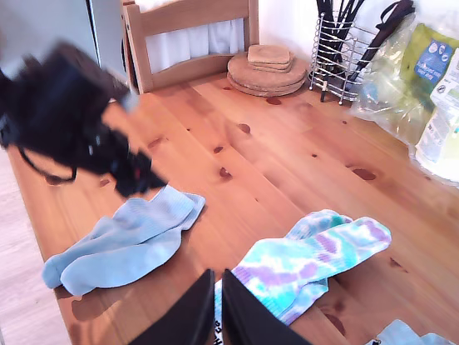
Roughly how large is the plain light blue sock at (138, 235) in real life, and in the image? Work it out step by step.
True span: about 23.5 cm
Edges: (65, 287), (197, 195)
Apparent span = sqrt((197 - 65)^2 + (287 - 195)^2) = 161 px
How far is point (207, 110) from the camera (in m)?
0.804
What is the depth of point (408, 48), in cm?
64.6
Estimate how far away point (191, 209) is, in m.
0.570
